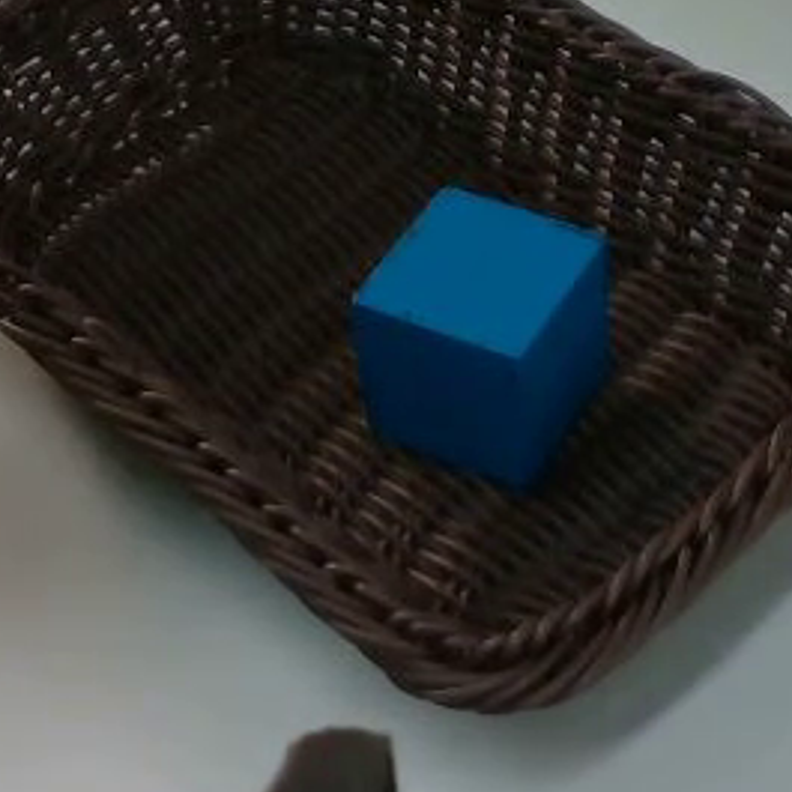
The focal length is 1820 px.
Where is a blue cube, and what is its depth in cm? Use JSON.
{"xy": [482, 321], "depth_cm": 44.6}
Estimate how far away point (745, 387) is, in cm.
49.5
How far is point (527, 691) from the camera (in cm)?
38.4
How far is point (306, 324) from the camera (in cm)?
52.1
